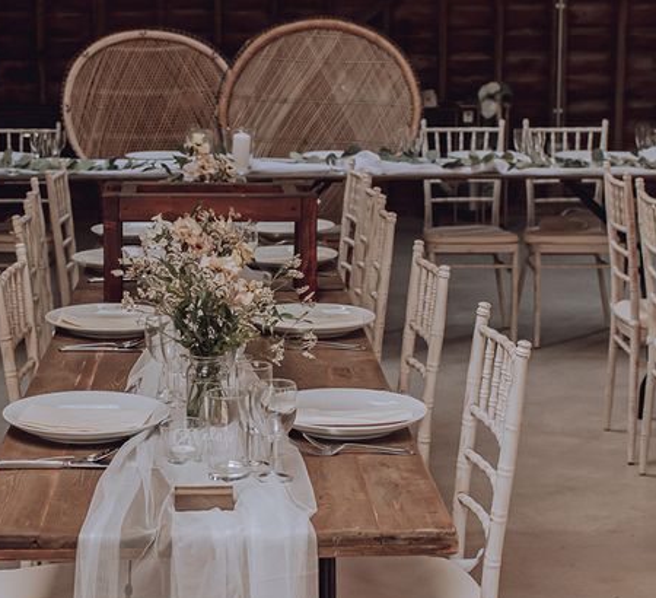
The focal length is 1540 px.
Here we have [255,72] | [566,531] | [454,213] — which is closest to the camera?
[566,531]

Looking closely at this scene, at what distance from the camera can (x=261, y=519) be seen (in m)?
2.53

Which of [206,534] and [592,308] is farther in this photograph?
[592,308]

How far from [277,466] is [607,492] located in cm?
264

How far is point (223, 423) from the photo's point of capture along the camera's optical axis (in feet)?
9.12

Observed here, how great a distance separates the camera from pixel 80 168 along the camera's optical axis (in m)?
7.05

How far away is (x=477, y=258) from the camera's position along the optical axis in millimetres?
10090

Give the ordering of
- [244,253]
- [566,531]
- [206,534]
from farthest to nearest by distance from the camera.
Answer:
[566,531]
[244,253]
[206,534]

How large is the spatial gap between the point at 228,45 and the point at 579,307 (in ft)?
15.2

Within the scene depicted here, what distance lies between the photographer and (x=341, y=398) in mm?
3216

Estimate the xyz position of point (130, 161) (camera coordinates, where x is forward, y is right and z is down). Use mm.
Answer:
(7132, -915, -639)

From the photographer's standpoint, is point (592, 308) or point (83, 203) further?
point (83, 203)

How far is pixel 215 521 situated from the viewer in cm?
254

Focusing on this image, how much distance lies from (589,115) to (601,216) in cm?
487

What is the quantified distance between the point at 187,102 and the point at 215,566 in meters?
5.56

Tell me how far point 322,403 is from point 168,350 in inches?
13.6

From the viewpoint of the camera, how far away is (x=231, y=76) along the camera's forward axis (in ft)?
24.6

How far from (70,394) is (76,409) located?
12 cm

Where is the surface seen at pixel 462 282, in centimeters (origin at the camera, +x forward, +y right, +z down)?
(907, 78, -10)

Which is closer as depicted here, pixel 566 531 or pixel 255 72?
pixel 566 531

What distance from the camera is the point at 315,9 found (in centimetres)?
1187

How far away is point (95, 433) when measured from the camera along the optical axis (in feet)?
9.53

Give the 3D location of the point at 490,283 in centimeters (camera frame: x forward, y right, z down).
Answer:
(900, 94, -9)
